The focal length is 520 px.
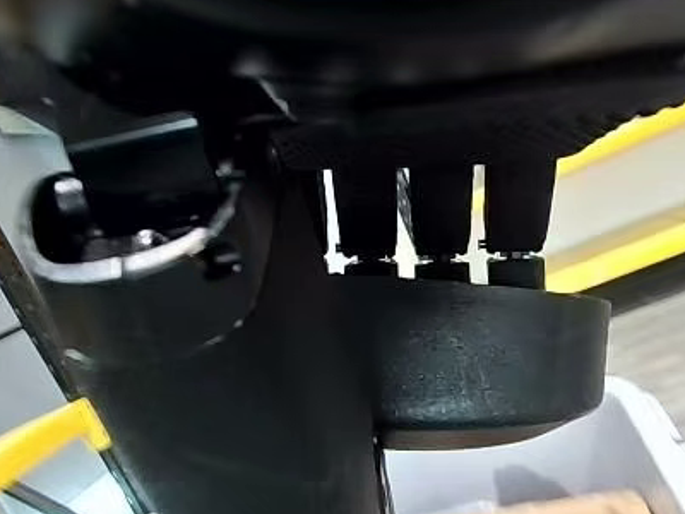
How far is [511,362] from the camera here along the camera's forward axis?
0.297ft

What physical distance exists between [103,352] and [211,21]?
1.49 inches

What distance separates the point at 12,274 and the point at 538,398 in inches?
40.11

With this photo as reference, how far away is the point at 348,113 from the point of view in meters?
0.06

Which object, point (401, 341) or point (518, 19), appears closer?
point (518, 19)

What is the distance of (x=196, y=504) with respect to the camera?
2.76 inches

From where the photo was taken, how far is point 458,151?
7.0cm

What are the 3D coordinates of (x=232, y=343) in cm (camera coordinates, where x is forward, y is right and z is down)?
(6.5, -1.4, 1.1)

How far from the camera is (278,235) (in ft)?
0.23

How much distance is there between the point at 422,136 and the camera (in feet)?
0.21

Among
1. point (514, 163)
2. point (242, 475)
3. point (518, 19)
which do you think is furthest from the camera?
point (514, 163)

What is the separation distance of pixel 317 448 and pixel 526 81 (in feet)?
0.18

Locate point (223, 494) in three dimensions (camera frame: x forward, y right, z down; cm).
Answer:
(7.0, -1.6, 3.3)

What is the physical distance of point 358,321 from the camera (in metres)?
0.08

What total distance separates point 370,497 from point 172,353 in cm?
4.1

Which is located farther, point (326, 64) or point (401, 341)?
point (401, 341)

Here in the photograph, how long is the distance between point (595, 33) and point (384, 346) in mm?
53

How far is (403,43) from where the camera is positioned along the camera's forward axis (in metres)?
0.05

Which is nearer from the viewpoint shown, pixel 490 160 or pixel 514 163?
pixel 490 160

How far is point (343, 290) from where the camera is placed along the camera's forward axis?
84mm

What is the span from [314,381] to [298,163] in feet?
0.10

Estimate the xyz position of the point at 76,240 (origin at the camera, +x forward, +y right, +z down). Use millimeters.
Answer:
(64, -31, -2)

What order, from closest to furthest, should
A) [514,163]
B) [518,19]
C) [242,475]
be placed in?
[518,19]
[242,475]
[514,163]
